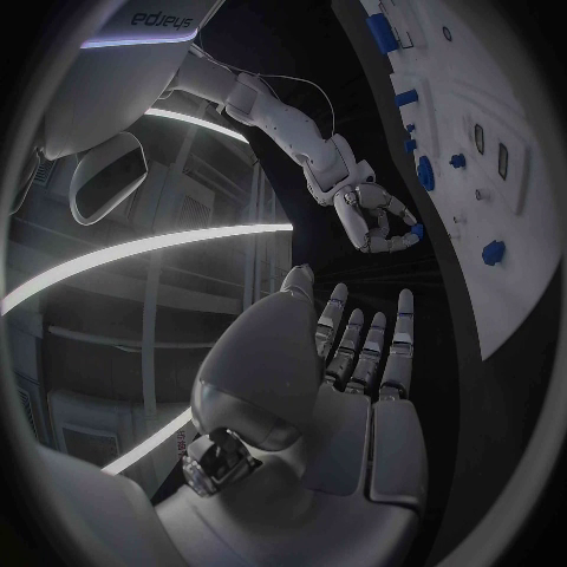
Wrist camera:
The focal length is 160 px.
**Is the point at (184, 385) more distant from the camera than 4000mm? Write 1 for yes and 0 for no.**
0

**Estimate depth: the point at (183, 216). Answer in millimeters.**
Around 2035mm.

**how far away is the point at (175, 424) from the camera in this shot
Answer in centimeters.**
Around 105.5cm.

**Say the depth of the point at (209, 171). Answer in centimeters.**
Around 235.6cm.

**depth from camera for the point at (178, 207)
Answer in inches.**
Around 78.4in.

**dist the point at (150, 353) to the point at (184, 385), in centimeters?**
Around 96.9cm.

